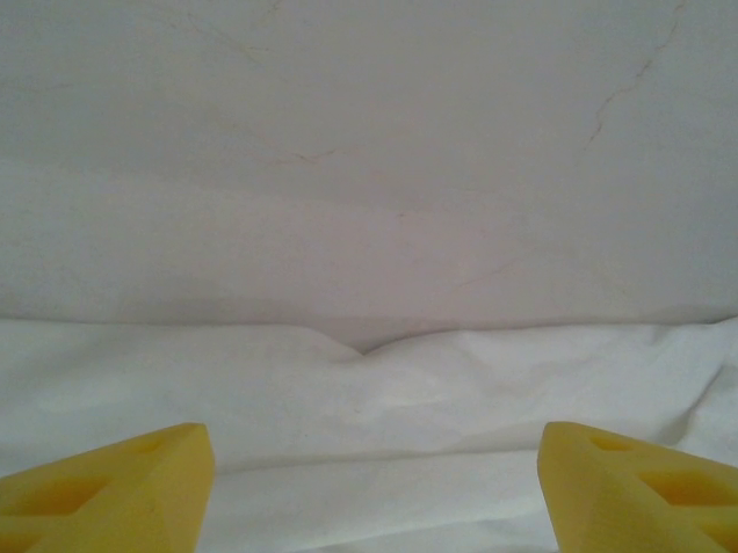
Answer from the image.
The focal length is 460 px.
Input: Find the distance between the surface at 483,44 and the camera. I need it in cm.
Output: 23.4
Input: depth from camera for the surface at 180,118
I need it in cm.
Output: 17.5
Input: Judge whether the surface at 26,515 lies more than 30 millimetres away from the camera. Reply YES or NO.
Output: YES
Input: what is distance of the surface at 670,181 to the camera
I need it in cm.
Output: 28.5
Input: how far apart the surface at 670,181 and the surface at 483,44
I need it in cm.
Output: 15.2
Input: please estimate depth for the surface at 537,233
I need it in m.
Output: 0.240
